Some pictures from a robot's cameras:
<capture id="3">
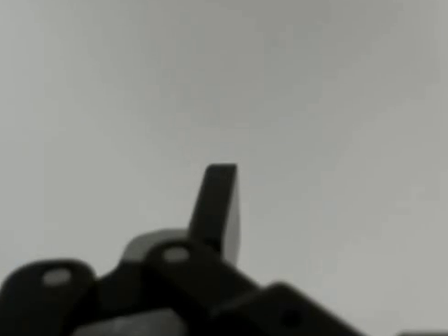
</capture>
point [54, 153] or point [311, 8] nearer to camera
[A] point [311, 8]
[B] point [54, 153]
A
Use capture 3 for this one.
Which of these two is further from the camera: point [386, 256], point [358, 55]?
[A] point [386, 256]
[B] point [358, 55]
A
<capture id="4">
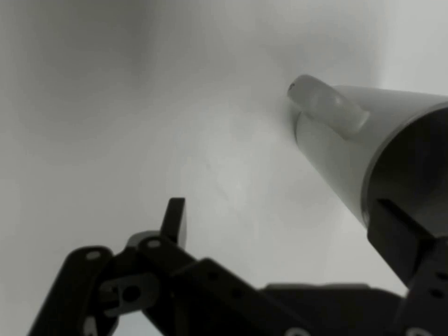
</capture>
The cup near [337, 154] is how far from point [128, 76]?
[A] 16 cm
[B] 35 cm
A
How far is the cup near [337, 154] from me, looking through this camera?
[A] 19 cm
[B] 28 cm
A
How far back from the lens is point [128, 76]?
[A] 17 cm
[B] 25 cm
B
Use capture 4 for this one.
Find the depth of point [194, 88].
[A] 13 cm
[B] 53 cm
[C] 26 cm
C
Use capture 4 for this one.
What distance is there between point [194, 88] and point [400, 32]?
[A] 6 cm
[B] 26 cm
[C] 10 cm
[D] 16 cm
D
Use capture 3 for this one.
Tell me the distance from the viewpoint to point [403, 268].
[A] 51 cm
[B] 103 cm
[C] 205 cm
A
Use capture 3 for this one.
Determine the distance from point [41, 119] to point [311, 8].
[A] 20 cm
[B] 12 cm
A
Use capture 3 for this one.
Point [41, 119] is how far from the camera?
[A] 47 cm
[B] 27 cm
A
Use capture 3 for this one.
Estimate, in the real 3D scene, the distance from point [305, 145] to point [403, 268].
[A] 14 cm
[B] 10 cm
A
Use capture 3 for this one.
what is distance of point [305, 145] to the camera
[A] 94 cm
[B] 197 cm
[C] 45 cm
C
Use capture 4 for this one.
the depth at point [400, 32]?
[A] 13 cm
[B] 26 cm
B
